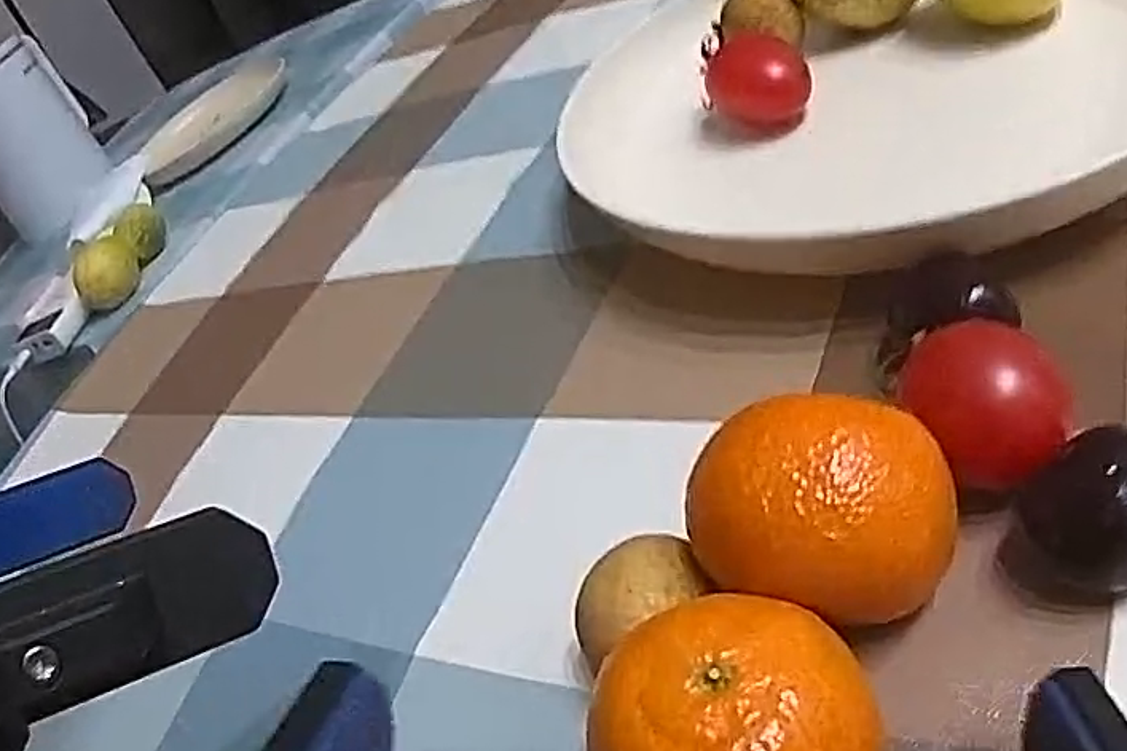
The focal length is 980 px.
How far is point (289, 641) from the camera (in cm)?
21.7
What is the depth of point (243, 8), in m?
2.622
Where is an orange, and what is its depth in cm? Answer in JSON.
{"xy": [734, 723], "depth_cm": 12.6}
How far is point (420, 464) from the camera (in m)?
0.245
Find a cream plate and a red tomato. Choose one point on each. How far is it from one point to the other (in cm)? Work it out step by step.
Cream plate: at (946, 133), depth ~ 26.1 cm
Red tomato: at (751, 82), depth ~ 27.5 cm
Difference in the image plane ~ 5.7 cm
Depth difference = 27.5 - 26.1 = 1.4 cm
Total distance = sqrt(difference in the image plane**2 + depth difference**2) = sqrt(5.7**2 + 1.4**2) = 5.9 cm
